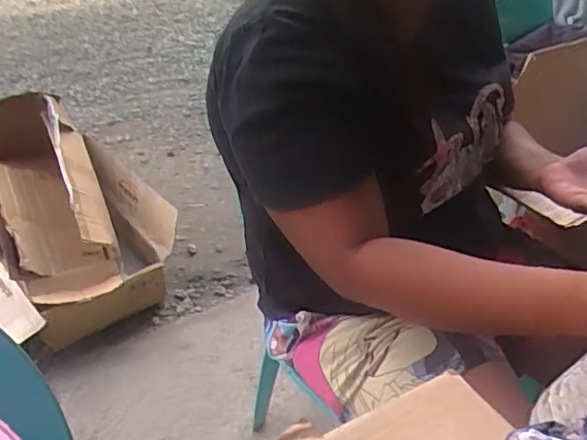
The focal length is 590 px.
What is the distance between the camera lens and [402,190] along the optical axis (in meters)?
0.655

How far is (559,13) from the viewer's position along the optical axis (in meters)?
1.149

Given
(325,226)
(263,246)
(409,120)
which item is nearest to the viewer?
(325,226)

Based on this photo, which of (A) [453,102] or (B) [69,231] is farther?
(B) [69,231]

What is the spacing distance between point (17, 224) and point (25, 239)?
5.9 cm

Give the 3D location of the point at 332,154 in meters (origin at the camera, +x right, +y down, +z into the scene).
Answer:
(0.040, -0.069, 0.618)

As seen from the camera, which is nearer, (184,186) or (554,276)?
(554,276)

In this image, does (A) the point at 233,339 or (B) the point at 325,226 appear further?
(A) the point at 233,339

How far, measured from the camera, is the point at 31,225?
1570 mm

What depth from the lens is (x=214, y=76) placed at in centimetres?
72.8

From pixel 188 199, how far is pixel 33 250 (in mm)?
645

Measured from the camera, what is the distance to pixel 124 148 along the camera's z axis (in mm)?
2497

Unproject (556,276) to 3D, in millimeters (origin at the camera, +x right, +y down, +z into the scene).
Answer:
(212, 45, 481)

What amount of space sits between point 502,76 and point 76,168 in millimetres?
1219

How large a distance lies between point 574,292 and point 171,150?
83.02 inches

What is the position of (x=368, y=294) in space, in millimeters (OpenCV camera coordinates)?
(74, 74, 586)

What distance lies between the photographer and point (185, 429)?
1276 mm

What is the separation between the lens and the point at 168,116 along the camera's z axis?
111.42 inches

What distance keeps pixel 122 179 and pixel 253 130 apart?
48.09 inches

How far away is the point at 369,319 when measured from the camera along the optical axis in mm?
734

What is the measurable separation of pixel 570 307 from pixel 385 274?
15.7cm

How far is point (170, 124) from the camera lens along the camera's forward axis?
2.722 meters

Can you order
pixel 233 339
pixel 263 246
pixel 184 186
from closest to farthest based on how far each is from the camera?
pixel 263 246 < pixel 233 339 < pixel 184 186
